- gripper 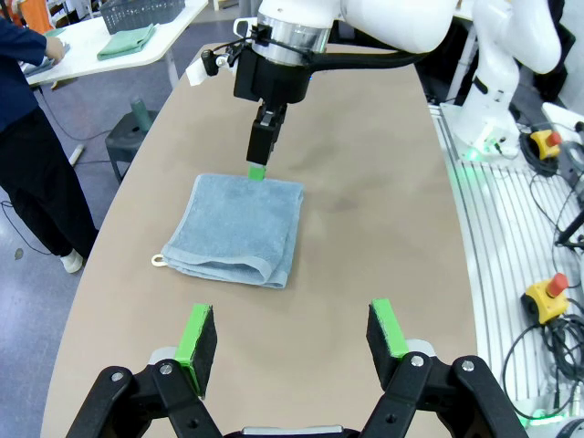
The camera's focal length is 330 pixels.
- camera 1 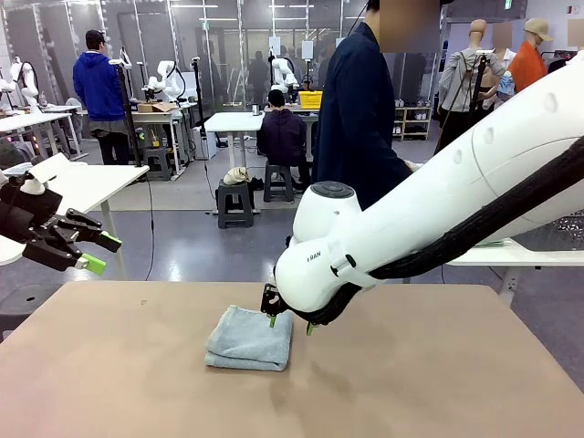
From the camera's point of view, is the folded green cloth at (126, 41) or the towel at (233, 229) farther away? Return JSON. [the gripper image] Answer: {"answer": "folded green cloth"}
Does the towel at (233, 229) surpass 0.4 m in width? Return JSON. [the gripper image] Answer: {"answer": false}
